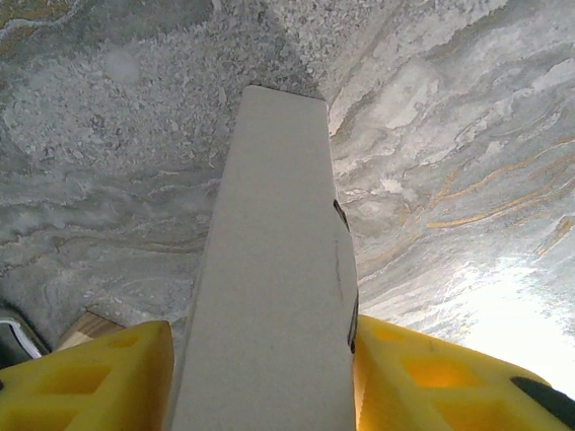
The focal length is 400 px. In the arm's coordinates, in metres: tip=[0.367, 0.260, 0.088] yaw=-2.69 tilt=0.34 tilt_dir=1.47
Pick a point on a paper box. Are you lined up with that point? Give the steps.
Paper box: pixel (276, 280)
Where the gripper would land: (289, 153)
Error right in the image ≈ 0.004 m
Error up in the image ≈ 0.022 m (as if seen from straight overhead; perspective puts the point's pixel below the landing spot)
Image right, in the arm's axes = (cos(yaw), sin(yaw)) = (cos(-2.69), sin(-2.69)) = (-0.900, -0.436)
Image up, in the arm's axes = (-sin(yaw), cos(yaw)) = (0.436, -0.900)
Move = error right · image right + error up · image up = 0.004 · (-0.900, -0.436) + 0.022 · (0.436, -0.900) = (0.006, -0.022) m
New position = tip + move = (0.367, 0.260) + (0.006, -0.022) = (0.373, 0.238) m
Length of the move = √(0.006² + (-0.022)²) = 0.023 m
Lined up (within 0.02 m)? 0.023 ≥ 0.02, so no
